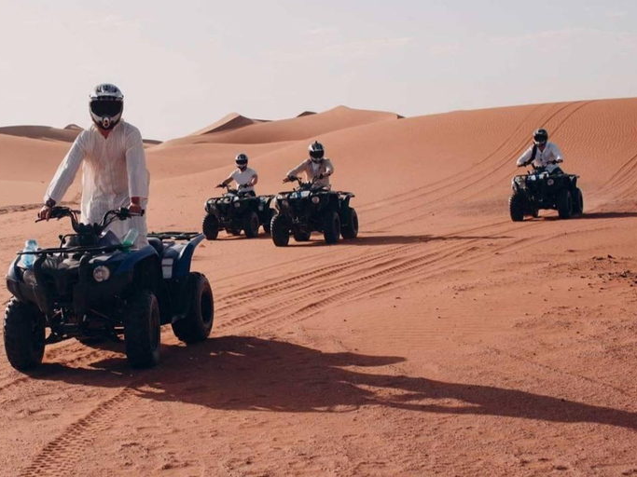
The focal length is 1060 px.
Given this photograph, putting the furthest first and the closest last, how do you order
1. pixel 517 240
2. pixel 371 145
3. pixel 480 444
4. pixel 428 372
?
pixel 371 145
pixel 517 240
pixel 428 372
pixel 480 444

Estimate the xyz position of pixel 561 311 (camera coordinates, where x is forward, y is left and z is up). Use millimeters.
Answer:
(9391, -2149, -646)

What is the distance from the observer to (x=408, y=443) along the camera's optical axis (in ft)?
18.5

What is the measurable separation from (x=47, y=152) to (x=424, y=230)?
62.6 m

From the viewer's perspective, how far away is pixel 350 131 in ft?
152

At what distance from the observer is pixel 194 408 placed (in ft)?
21.5

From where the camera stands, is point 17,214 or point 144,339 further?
point 17,214

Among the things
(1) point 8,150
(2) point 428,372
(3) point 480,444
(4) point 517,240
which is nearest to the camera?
(3) point 480,444

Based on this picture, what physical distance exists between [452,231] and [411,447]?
13306 mm

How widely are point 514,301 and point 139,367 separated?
159 inches

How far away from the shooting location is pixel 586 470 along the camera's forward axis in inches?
200

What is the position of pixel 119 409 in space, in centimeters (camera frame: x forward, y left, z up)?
(657, 123, -106)

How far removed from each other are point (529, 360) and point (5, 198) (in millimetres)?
34103

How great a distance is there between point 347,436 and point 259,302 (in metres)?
5.32

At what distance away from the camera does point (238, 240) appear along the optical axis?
19.6 metres

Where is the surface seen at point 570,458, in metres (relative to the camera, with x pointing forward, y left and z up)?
(5.27, -1.25, -1.09)

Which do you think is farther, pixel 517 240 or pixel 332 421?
pixel 517 240

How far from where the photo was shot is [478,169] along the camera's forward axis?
3458 cm

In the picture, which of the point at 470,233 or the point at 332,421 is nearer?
the point at 332,421

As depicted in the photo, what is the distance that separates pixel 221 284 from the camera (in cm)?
1275

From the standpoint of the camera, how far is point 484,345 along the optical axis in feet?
26.8

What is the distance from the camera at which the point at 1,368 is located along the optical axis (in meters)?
7.95

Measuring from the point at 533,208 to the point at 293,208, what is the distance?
5.12 metres
